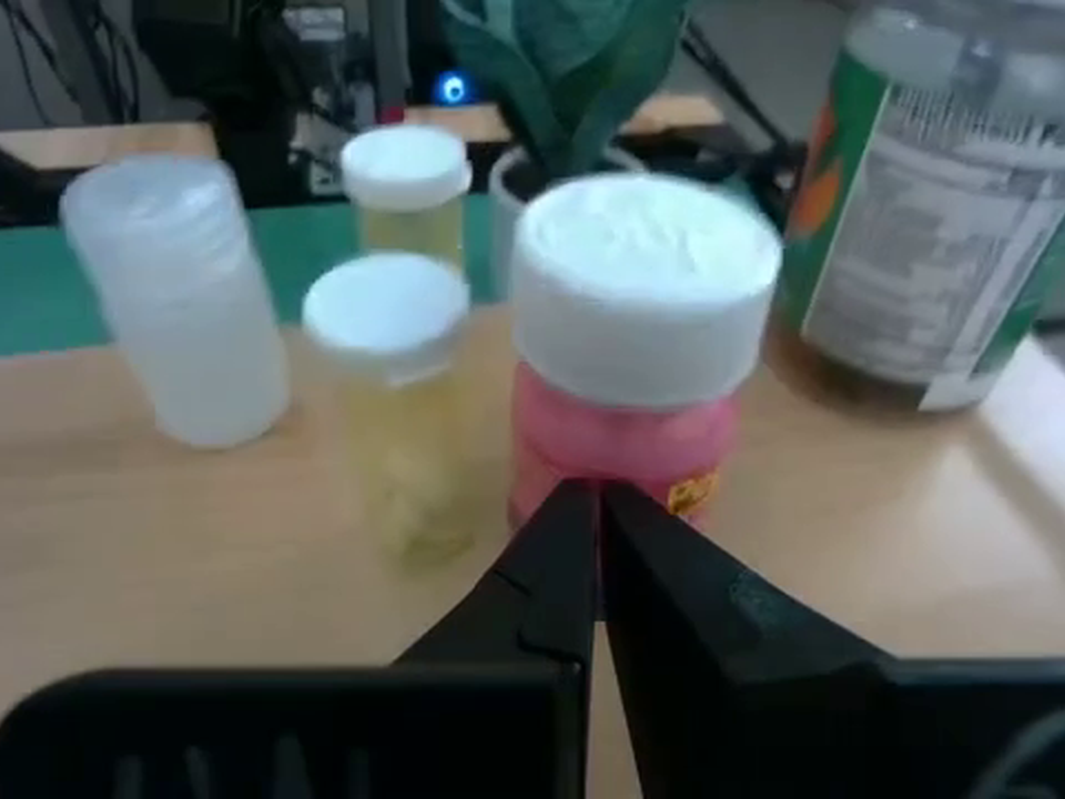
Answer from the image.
What's the actual width across the white-capped bottle at column 154, row 211? Tell me briefly. My estimate is 0.033m.
distance camera the white-capped bottle at column 154, row 211
Tell me briefly. 0.143m from the camera.
What's the camera depth reading for the pink bottle at column 646, row 258? Tell me briefly. It's about 0.096m away.
Check the length of the white-capped bottle at column 154, row 211. Tell me briefly. I'd guess 0.067m.
